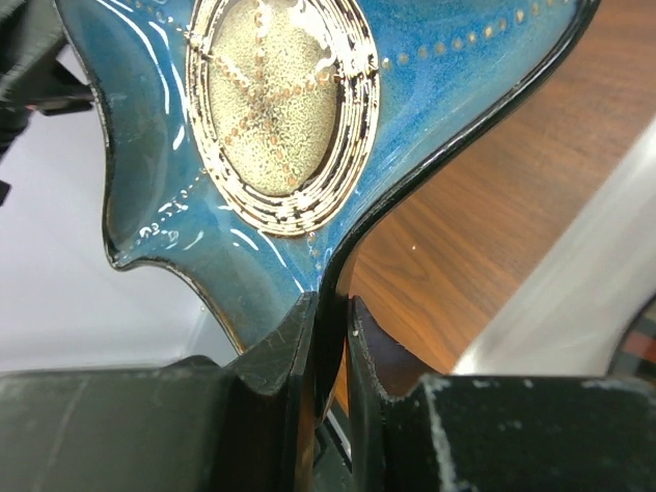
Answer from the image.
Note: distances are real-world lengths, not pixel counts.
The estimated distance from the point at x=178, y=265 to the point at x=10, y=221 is 50.5 cm.
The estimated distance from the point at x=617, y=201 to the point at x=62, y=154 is 59.1 cm.
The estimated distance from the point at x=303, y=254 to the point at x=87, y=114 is 49.1 cm.
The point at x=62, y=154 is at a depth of 52.3 cm.
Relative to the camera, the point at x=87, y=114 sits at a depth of 51.0 cm.
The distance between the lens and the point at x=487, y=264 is 33.5 cm.
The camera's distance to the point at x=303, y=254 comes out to 15.1 cm.
